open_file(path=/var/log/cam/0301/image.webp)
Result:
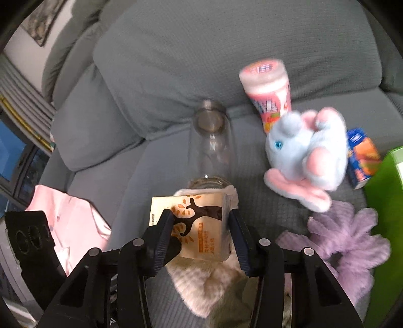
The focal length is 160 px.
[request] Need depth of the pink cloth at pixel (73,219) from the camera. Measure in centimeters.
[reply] 43.3 cm
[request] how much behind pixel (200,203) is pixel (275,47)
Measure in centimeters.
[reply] 4.1 cm
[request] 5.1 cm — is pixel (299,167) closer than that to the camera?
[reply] no
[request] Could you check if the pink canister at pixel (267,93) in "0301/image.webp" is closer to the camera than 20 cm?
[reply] yes
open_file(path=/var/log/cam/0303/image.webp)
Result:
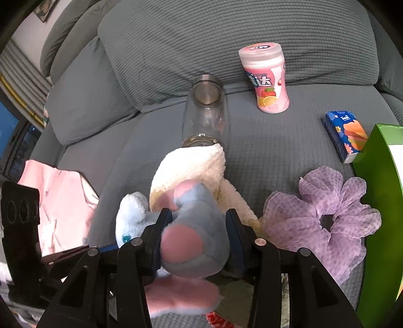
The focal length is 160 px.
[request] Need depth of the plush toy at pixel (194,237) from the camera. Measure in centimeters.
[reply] 8.9 cm
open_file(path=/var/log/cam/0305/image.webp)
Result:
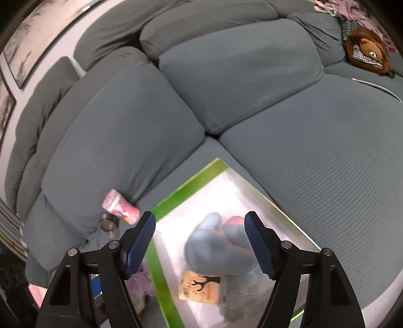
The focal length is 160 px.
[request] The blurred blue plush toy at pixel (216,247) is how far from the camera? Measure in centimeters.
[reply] 16.4 cm
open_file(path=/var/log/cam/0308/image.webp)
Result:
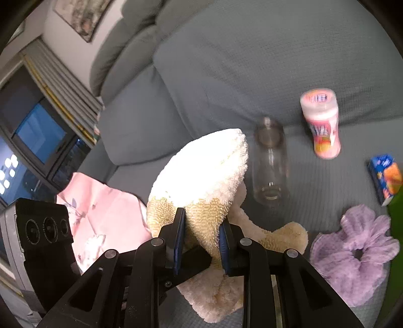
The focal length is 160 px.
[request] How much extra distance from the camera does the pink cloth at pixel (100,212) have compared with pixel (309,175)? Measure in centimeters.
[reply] 40.5 cm
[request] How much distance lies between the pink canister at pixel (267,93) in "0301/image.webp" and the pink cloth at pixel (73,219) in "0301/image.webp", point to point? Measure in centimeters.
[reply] 69.5 cm
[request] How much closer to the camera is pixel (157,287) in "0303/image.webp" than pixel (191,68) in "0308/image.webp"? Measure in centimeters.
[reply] 23.3 cm
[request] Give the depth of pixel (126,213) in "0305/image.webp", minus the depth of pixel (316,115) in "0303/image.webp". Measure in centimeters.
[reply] 22.0 cm
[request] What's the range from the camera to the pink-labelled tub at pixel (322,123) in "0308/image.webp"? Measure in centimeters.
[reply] 16.9 cm
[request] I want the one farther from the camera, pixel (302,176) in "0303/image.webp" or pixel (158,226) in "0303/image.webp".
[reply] pixel (302,176) in "0303/image.webp"
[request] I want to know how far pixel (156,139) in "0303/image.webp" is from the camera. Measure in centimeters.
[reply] 31.5 cm
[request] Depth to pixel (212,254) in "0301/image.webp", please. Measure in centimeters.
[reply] 10.4 cm
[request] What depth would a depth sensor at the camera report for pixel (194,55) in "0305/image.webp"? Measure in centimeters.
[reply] 37.8 cm
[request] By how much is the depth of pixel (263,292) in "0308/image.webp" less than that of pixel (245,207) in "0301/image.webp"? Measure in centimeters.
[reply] 14.3 cm
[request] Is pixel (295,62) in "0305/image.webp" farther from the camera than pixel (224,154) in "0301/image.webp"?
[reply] yes
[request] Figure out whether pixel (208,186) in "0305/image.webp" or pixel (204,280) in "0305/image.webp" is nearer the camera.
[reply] pixel (204,280) in "0305/image.webp"
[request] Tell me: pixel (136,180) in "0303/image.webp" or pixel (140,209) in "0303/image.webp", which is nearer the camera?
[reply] pixel (140,209) in "0303/image.webp"
